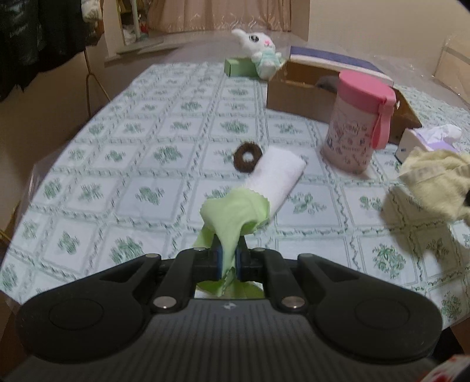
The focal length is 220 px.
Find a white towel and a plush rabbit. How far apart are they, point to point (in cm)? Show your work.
White towel: at (276, 173), depth ≈ 27.0 cm
Plush rabbit: at (258, 47), depth ≈ 51.6 cm
Offset in the image plane ≈ 36.9 cm
Depth offset = 51.6 − 27.0 = 24.6 cm
Distance = √(offset in the image plane² + depth offset²) = √(36.9² + 24.6²) = 44.3 cm
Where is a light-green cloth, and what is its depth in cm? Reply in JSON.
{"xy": [235, 215], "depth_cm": 14.4}
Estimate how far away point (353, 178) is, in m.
0.297
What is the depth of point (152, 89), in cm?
53.8
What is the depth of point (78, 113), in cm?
126.3
